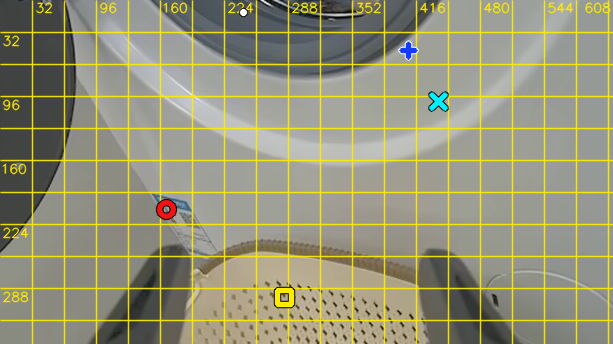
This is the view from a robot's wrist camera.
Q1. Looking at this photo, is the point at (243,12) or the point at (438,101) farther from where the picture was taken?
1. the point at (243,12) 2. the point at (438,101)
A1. 1

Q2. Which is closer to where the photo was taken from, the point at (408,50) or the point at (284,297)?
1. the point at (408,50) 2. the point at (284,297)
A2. 1

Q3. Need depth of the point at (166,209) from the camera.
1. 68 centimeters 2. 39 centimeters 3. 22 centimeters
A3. 1

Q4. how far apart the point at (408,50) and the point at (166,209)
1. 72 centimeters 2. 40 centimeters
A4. 2

